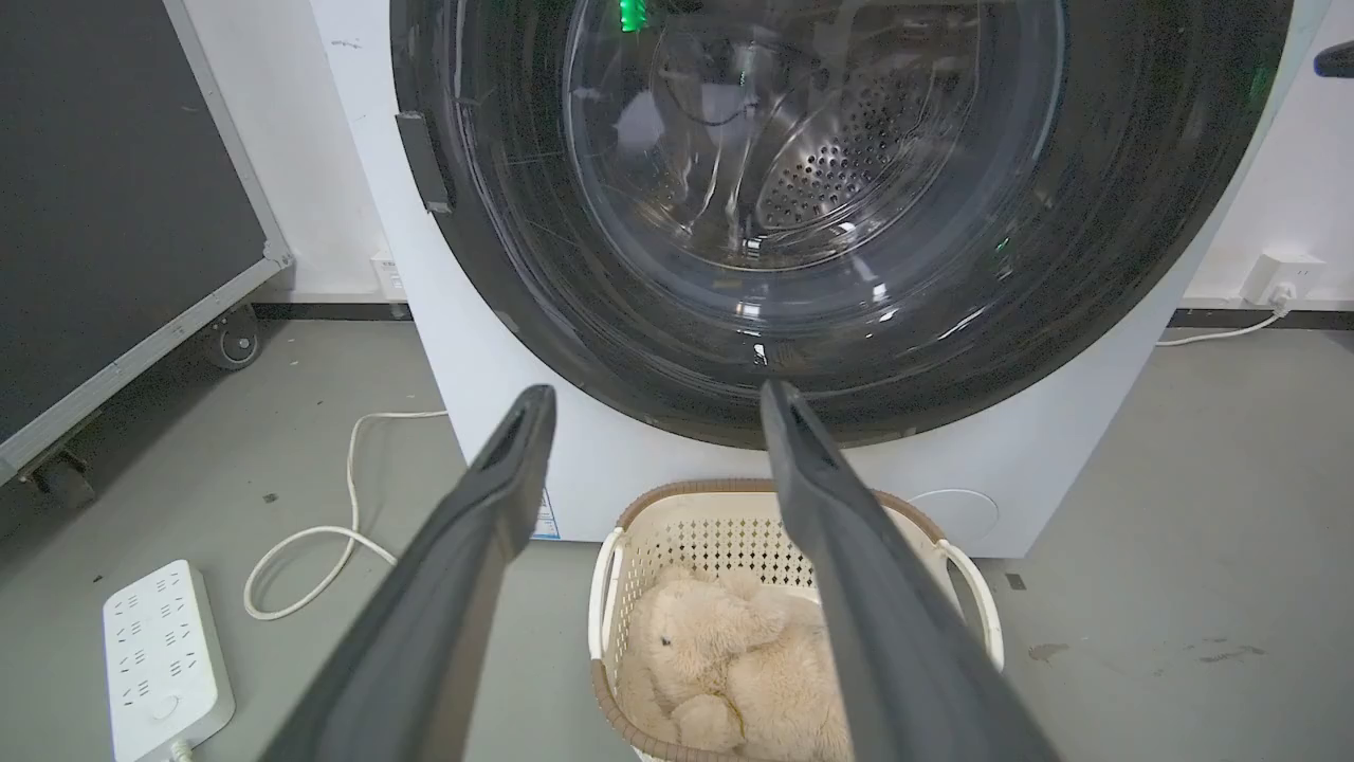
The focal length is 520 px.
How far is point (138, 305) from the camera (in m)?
0.763
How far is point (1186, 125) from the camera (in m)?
0.267
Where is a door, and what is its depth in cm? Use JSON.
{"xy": [1110, 266], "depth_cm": 31.2}
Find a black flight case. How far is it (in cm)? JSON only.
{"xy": [106, 158], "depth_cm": 69.7}
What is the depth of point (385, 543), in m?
0.659
